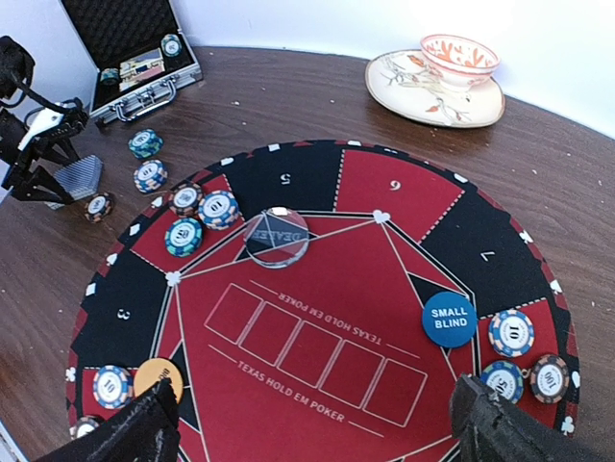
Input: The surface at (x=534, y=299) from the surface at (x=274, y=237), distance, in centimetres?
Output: About 25.1 cm.
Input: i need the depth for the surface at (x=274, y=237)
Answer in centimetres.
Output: About 30.0 cm.
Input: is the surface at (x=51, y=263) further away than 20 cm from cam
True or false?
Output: True
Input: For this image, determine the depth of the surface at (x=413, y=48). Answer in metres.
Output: It's 0.453 m away.
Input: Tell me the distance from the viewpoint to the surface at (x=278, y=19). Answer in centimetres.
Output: Roughly 50.5 cm from the viewpoint.
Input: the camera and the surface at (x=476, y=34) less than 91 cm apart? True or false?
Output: True
